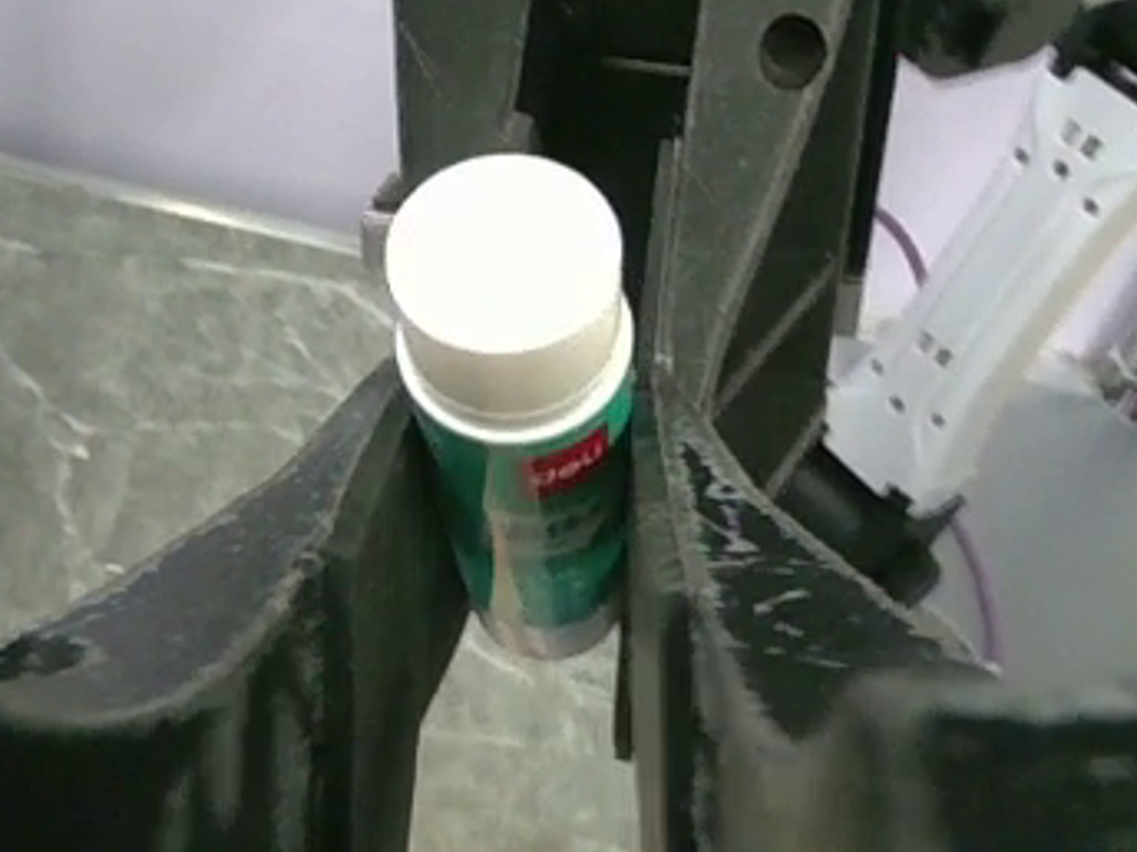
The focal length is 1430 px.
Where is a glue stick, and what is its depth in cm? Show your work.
Pixel: (510, 232)
Opposite edges: (422, 419), (628, 392)
Size in pixels = sqrt((628 - 422)^2 + (419 - 392)^2) = 208 px
Real size: about 1.7 cm
Depth = focal length * real size / size in pixels = 1430 * 1.7 / 208 = 11.7 cm
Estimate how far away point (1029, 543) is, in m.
0.825
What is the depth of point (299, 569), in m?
0.091
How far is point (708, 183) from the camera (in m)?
0.167
